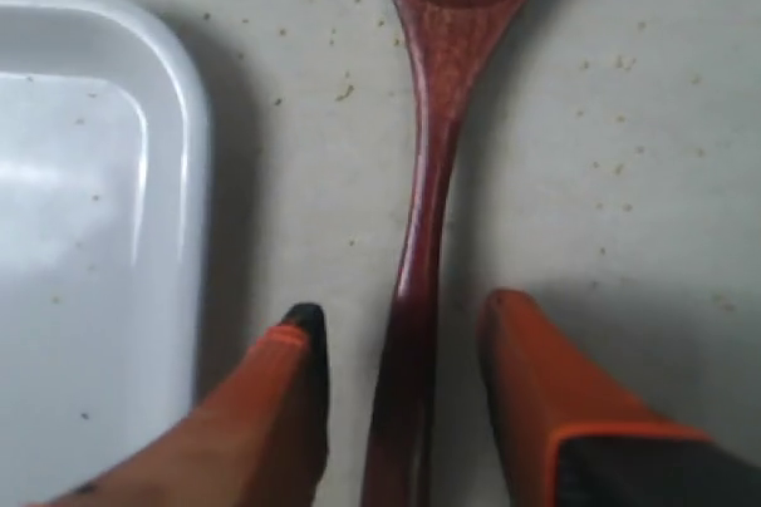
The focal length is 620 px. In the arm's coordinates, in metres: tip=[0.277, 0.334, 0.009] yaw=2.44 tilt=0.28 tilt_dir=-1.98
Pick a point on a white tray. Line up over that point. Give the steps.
White tray: at (104, 127)
Where the gripper would land: (408, 354)
Offset right in the image ~ -0.069 m
Offset up in the image ~ 0.043 m
Image right, in the arm's axes = (cos(yaw), sin(yaw)) = (cos(2.44), sin(2.44)) = (-0.764, 0.645)
Image up, in the arm's axes = (-sin(yaw), cos(yaw)) = (-0.645, -0.764)
Move = offset right * image right + offset up * image up = -0.069 * (-0.764, 0.645) + 0.043 * (-0.645, -0.764) = (0.025, -0.077) m
New position = tip + move = (0.277, 0.334) + (0.025, -0.077) = (0.302, 0.257) m
Distance to move = sqrt(0.025**2 + (-0.077)**2) = 0.081 m
Already lined up (within 0.02 m)? 0.081 >= 0.02, so no
